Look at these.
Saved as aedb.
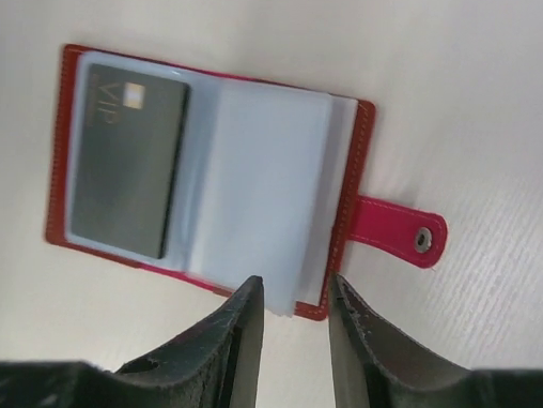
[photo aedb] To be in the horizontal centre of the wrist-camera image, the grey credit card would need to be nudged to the right.
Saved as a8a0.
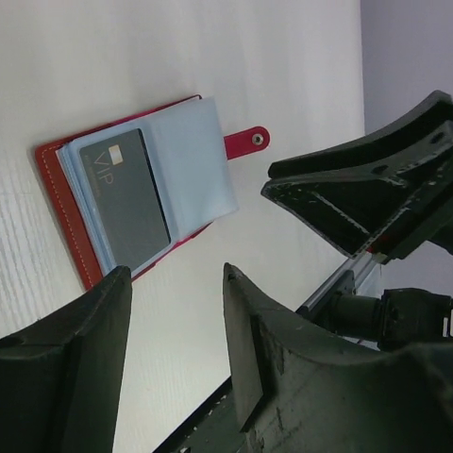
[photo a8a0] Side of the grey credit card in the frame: left.
